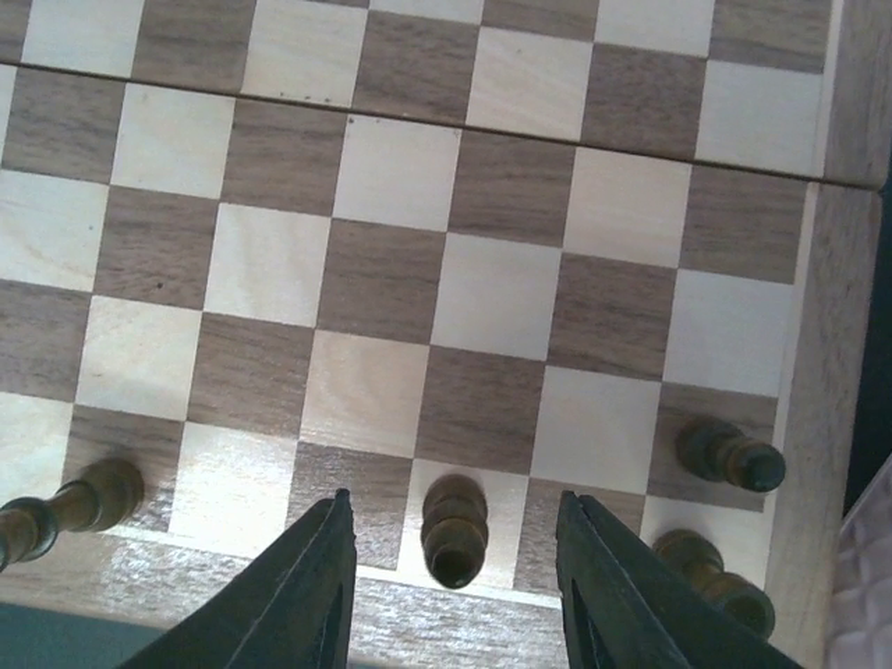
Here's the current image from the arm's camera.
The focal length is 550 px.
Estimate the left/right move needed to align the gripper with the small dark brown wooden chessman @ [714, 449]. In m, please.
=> 0.060m to the right
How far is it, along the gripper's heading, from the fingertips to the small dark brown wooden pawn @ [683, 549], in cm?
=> roughly 2.6cm
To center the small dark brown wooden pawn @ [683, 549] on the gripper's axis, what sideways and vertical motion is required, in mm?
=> 56mm to the right / 33mm down
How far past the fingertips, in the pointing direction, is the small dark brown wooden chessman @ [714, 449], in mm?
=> roughly 31mm
